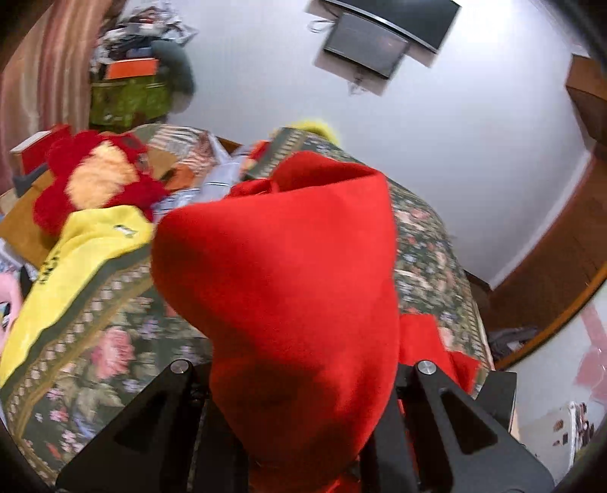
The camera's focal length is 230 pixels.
- depth to the spot at (441,153): 116.2 centimeters
- distance from the spot at (395,133) to the spot at (211,73): 115.0 centimeters
- the spot at (260,113) distance to camera: 119.5 centimeters
- depth excess of the spot at (211,73) over the spot at (139,380): 86.4 centimeters
- the spot at (157,308) camera range: 23.8 centimeters
- the spot at (395,133) camera range: 115.8 centimeters
- dist the spot at (157,308) to the spot at (441,153): 151.6 centimeters
- the spot at (355,94) depth: 105.2 centimeters
